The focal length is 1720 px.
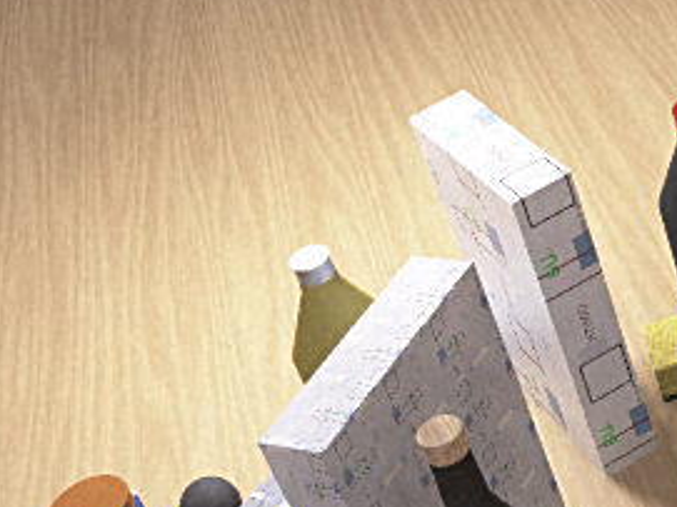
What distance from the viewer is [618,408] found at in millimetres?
1416

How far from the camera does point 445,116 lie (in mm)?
1442

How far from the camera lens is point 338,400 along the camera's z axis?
1172mm

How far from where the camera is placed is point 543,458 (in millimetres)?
1350

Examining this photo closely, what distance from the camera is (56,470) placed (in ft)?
5.71

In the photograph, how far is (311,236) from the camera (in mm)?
1942

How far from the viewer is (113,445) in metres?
1.74

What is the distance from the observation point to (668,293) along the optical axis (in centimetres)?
162.6
